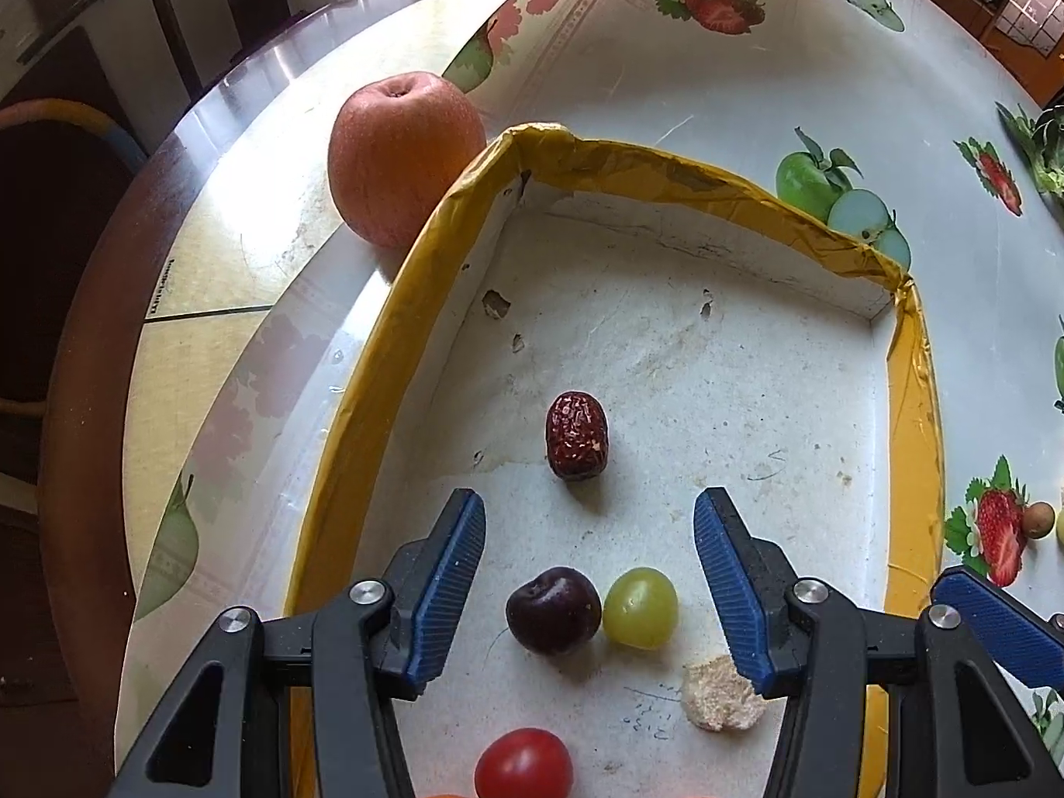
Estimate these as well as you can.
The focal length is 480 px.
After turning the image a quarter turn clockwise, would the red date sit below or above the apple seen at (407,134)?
Below.

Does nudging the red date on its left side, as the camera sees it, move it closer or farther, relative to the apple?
Farther.

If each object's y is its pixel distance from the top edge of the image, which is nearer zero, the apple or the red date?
The apple.

